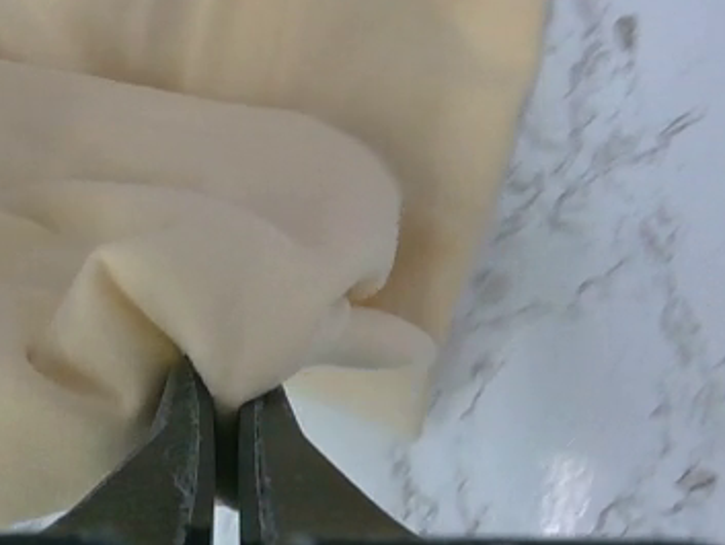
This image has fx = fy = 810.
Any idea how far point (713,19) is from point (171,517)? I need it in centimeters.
29.7 cm

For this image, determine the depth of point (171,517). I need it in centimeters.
7.9 cm

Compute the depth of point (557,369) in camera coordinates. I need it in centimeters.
30.4 cm

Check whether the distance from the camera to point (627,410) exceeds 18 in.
no

